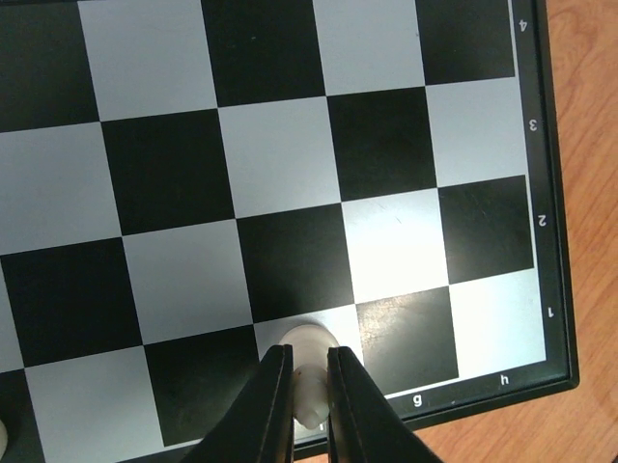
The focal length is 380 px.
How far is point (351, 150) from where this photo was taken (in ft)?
0.37

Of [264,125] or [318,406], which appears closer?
[318,406]

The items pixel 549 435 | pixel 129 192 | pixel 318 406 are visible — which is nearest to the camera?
pixel 318 406

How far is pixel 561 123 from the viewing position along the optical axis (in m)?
0.14

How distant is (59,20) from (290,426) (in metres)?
0.12

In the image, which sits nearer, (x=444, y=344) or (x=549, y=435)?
(x=444, y=344)

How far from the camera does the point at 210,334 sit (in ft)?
0.36

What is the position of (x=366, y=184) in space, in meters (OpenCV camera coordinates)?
(0.018, -0.015, 0.114)

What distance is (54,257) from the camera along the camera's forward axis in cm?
10.2

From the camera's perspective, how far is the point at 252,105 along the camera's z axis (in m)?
0.11

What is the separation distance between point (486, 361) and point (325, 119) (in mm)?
95

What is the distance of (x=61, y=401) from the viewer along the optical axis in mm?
104

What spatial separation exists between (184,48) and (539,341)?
146 millimetres

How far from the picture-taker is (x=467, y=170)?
0.393 feet

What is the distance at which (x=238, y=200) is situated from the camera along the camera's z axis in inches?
4.27

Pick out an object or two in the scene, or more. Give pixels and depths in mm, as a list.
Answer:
- board [386, 145]: 115 mm

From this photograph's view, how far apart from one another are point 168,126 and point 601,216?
0.16 m

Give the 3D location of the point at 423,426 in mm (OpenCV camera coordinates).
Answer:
(39, 64, 124)
